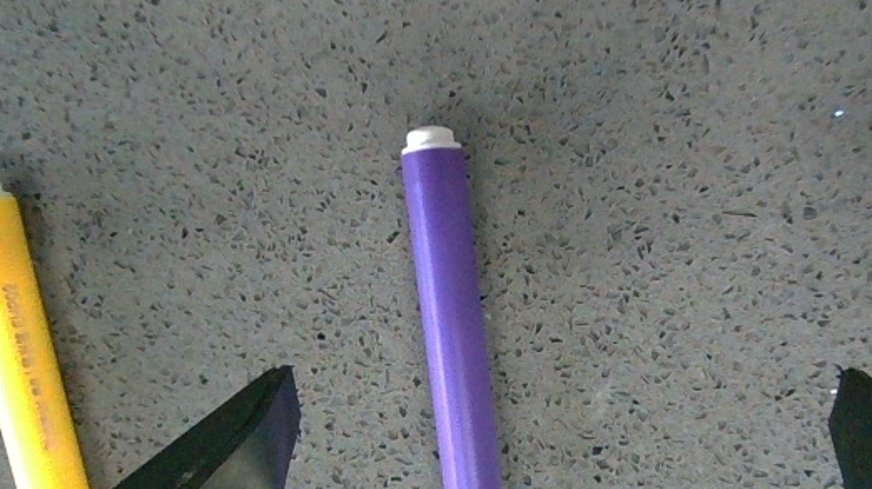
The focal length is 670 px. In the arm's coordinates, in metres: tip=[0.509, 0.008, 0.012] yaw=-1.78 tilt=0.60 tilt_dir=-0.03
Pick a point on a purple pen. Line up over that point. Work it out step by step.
Purple pen: pixel (453, 371)
Going straight down, the gripper lands at: (559, 356)
Offset right in the picture ≈ -0.026 m
Offset up in the picture ≈ -0.003 m
Picture right, in the arm's axes = (cos(yaw), sin(yaw)) = (cos(-1.78), sin(-1.78)) = (-0.208, -0.978)
Picture up, in the arm's axes = (-sin(yaw), cos(yaw)) = (0.978, -0.208)
Move = offset right × picture right + offset up × picture up = -0.026 × (-0.208, -0.978) + (-0.003) × (0.978, -0.208) = (0.002, 0.026) m
New position = tip + move = (0.509, 0.008) + (0.002, 0.026) = (0.511, 0.034) m
Distance to move = √(0.002² + 0.026²) = 0.026 m
Lined up before the move (within 0.02 m)? 0.026 ≥ 0.02, so no
